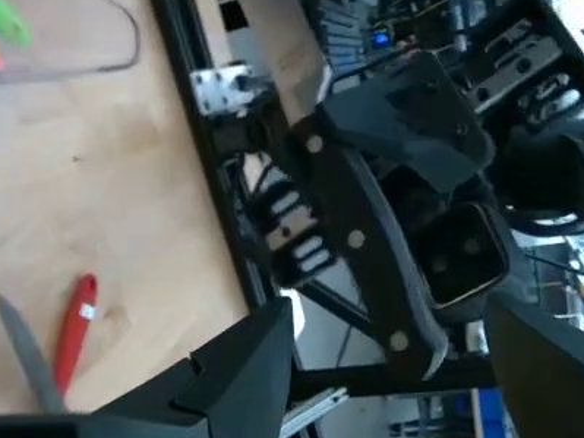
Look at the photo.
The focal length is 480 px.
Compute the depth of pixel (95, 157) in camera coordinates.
42.7 cm from the camera.
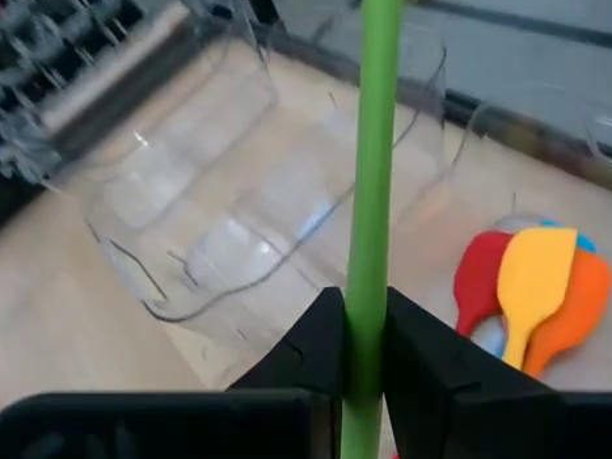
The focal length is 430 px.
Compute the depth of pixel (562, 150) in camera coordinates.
30.5 cm from the camera.
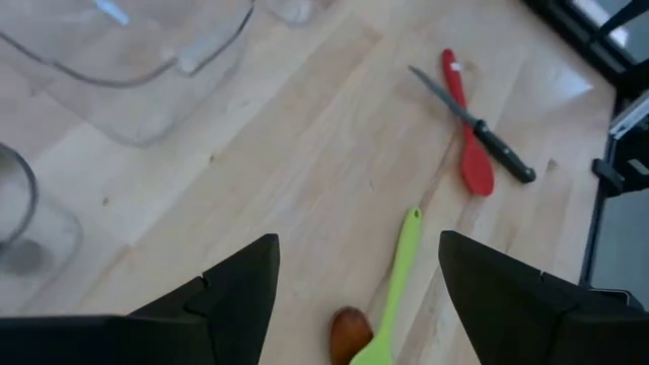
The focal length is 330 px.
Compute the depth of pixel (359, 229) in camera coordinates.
31.2 cm from the camera.
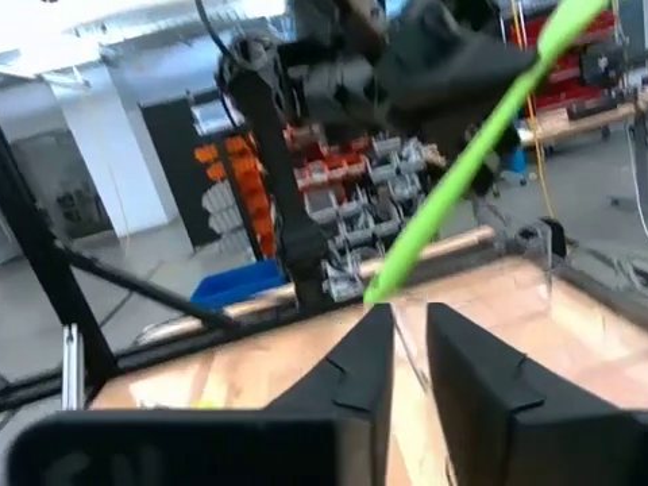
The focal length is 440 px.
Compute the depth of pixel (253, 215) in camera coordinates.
276.5 cm from the camera.
